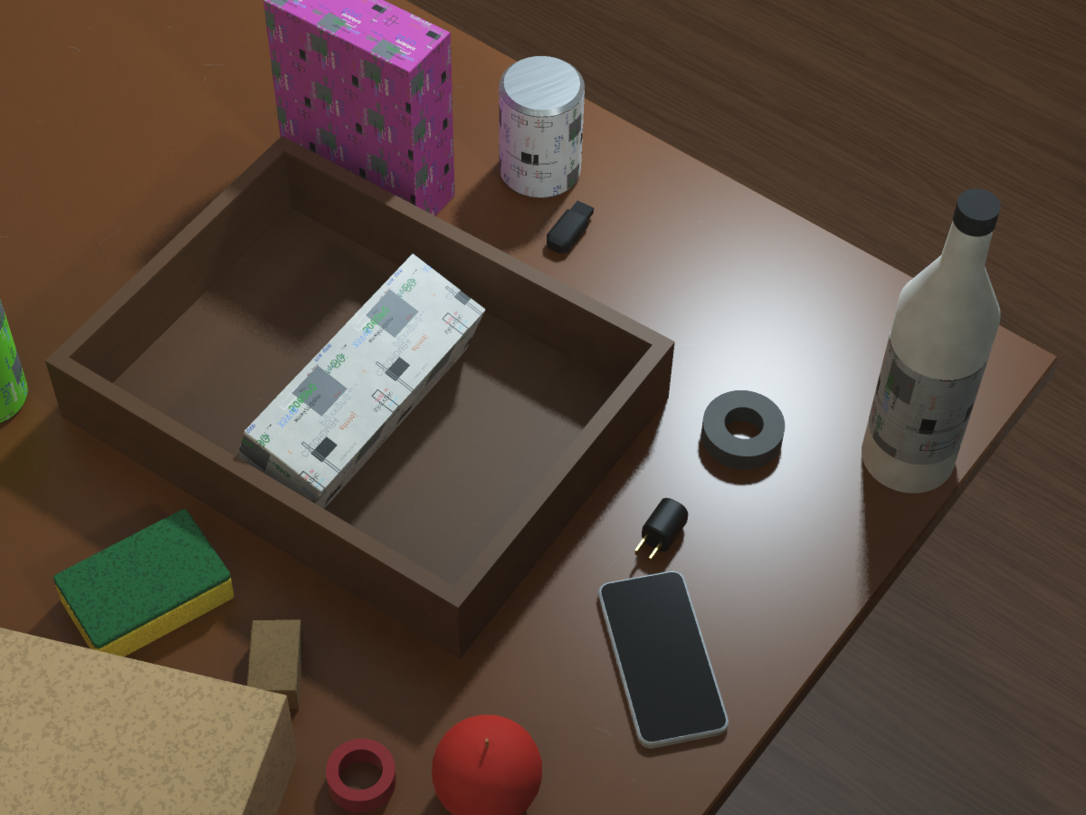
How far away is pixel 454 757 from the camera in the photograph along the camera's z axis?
1.39 metres

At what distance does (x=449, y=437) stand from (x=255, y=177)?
0.937 feet

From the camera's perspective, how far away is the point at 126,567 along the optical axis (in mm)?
1512

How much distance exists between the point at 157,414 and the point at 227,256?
22.0cm

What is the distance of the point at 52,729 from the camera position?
1364 millimetres

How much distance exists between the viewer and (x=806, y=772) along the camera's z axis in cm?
238.8

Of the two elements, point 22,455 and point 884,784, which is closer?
point 22,455

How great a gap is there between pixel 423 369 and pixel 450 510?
113mm

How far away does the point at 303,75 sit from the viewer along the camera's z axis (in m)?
1.69

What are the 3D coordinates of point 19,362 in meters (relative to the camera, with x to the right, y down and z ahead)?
(-0.425, -0.036, 1.619)

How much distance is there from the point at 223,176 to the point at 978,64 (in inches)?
65.75

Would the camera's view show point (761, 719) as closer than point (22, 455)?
Yes

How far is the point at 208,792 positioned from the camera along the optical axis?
1338 millimetres

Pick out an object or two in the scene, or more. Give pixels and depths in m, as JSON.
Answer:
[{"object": "box", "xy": [276, 658], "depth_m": 1.473}]

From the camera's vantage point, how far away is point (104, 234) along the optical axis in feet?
5.76

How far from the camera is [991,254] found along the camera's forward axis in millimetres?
2885

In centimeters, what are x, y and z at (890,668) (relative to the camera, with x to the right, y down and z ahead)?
(43.2, 32.4, 247.5)

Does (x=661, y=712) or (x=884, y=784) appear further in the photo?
(x=884, y=784)
